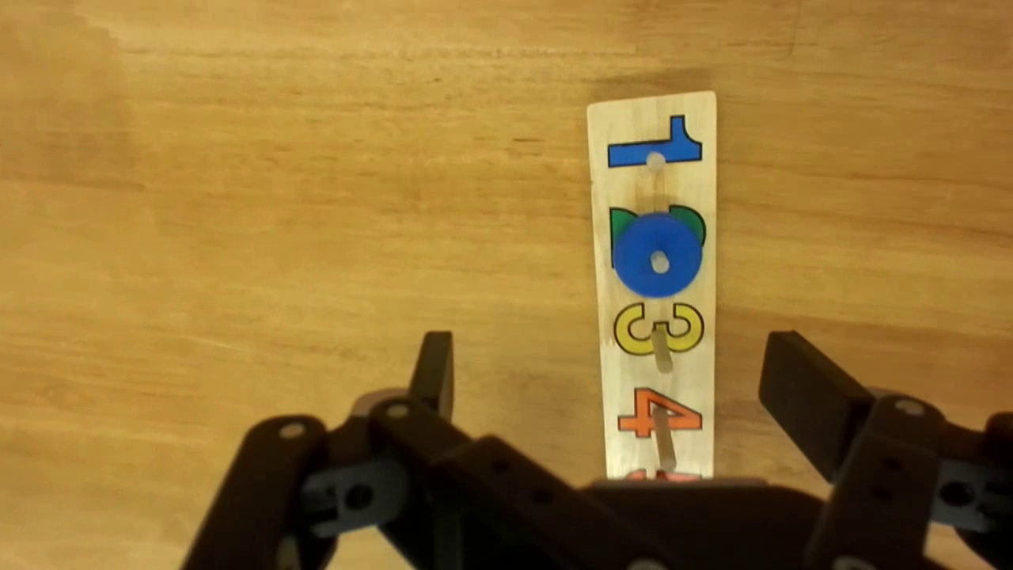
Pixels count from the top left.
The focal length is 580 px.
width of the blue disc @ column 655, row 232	3.7 centimetres
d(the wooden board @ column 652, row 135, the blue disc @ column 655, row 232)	4.2 centimetres
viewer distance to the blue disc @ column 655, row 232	25.5 centimetres
